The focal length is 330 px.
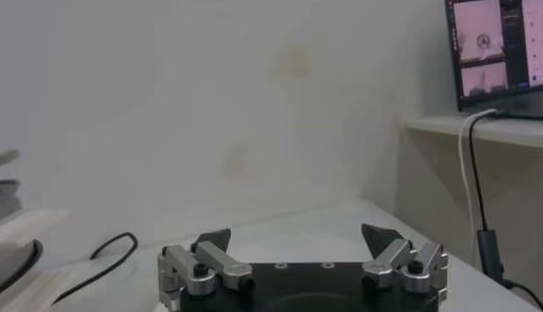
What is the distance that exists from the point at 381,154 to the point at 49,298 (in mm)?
682

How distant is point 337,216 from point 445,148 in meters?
0.358

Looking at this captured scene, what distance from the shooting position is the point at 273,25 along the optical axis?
2.193 ft

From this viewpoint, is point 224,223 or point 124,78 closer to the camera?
point 124,78

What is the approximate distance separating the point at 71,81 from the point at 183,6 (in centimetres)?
25.0

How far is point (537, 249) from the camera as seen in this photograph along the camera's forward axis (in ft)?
2.791

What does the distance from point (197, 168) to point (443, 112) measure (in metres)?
0.606

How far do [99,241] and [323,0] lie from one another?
67.9 centimetres

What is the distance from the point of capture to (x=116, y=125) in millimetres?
639

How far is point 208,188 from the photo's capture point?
694mm

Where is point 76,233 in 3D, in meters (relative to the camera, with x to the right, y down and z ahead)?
(-0.388, 0.154, 0.654)

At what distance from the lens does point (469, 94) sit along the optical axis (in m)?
0.664

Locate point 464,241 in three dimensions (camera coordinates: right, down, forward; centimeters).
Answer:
(53.2, 23.5, 87.1)

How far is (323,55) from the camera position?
2.308ft

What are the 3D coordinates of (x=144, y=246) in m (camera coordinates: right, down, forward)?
(-0.261, 0.186, 0.675)

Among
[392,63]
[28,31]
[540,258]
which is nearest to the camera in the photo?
[28,31]

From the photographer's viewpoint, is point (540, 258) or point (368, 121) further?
point (540, 258)

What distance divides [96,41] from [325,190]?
1.814 feet

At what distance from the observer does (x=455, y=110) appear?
2.605 feet

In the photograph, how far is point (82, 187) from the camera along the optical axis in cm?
64.3

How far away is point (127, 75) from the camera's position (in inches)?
24.66

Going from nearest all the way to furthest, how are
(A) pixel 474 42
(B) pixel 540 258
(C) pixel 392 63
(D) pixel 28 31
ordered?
(D) pixel 28 31 < (A) pixel 474 42 < (C) pixel 392 63 < (B) pixel 540 258
